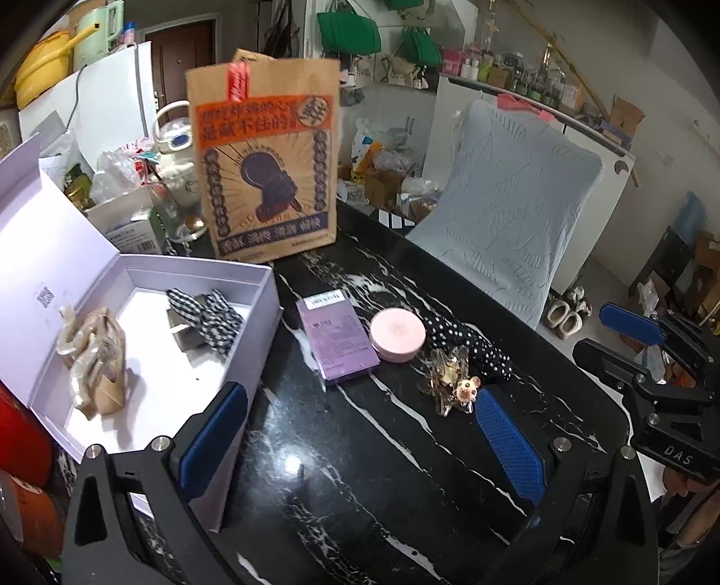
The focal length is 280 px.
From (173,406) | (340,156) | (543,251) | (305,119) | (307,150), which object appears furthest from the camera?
(340,156)

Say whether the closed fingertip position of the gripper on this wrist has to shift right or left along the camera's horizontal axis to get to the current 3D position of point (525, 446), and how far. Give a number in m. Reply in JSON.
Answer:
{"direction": "right", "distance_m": 0.052}

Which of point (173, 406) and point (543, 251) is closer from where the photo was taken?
point (173, 406)

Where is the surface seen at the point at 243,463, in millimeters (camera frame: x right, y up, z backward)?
(-90, -124, -176)

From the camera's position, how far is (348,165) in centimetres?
201.2

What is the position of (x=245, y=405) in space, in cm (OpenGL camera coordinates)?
(-4.8, -4.3, -10.4)

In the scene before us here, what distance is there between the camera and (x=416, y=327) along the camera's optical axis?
0.819 feet

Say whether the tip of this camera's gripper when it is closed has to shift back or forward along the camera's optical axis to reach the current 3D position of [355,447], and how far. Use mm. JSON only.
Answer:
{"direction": "forward", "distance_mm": 64}

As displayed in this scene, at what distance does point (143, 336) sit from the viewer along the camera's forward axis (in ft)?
0.771

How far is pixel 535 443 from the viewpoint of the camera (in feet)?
0.214

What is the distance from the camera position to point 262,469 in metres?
0.175

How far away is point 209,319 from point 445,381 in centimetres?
20.0

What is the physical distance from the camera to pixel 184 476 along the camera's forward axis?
0.054 meters

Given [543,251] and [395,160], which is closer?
[543,251]

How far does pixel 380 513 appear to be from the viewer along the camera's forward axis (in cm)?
16.0

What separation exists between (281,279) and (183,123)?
341mm

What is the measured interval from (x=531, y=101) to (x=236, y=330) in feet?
5.125

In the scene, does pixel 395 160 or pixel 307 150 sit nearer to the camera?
pixel 307 150

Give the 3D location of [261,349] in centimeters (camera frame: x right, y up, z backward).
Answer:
(-8.4, -3.9, -22.8)

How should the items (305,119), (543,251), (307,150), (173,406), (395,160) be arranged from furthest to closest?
(395,160) → (543,251) → (307,150) → (305,119) → (173,406)

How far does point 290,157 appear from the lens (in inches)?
9.88

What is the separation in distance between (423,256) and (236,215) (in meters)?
0.237

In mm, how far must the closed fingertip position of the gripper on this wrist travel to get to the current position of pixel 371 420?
101

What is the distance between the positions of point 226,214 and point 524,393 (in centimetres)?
35.5

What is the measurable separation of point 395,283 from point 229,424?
25.5cm

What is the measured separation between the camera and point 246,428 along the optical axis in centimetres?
19.5

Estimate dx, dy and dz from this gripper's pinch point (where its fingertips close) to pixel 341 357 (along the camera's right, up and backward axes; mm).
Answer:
(-14, -10, -100)
